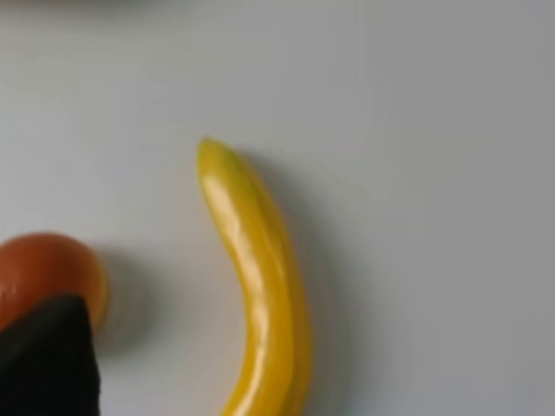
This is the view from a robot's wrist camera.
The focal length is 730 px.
what sideways move puts the gripper in line with the banana located at (276, 372) in m?
Probably 0.038 m left.
What is the depth gap between the gripper fingertips and the banana located at (276, 372), along the approach direction only in m?
Approximately 0.192 m.
To get the banana located at (276, 372) straight ahead of the gripper, up or down in its camera view?
Go down.
